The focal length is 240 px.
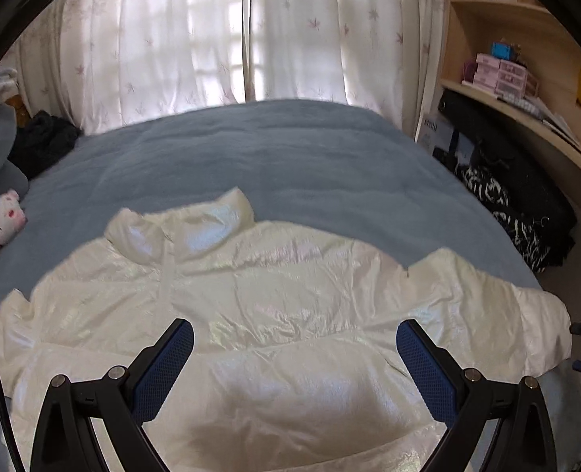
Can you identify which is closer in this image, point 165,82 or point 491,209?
point 491,209

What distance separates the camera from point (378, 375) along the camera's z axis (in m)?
0.184

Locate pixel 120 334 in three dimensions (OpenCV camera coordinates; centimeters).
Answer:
(-18.7, 10.4, 20.6)

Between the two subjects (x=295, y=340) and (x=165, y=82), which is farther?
(x=165, y=82)

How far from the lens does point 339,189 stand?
1.521 feet

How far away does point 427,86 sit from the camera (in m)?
0.873

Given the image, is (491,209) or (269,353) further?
(491,209)

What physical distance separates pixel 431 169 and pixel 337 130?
0.310 meters

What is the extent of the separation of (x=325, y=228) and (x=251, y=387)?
26.0cm

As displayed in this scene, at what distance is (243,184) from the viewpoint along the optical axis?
0.468 meters

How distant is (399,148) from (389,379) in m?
0.637

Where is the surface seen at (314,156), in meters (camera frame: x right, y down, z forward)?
(0.055, -0.188, 0.558)

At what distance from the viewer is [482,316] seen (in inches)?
7.64

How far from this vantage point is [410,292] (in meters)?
0.240

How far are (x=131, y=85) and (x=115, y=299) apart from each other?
3.669 feet

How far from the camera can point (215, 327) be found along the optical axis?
22.5 cm

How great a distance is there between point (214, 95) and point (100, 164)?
63.7cm

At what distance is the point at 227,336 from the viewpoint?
21.9cm

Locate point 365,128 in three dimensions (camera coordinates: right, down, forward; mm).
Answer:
(245, -358, 733)

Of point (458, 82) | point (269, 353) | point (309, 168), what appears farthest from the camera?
point (458, 82)

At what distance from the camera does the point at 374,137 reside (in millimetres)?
677

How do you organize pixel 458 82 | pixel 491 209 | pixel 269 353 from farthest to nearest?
pixel 458 82, pixel 491 209, pixel 269 353

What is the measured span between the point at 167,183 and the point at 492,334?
1.977ft
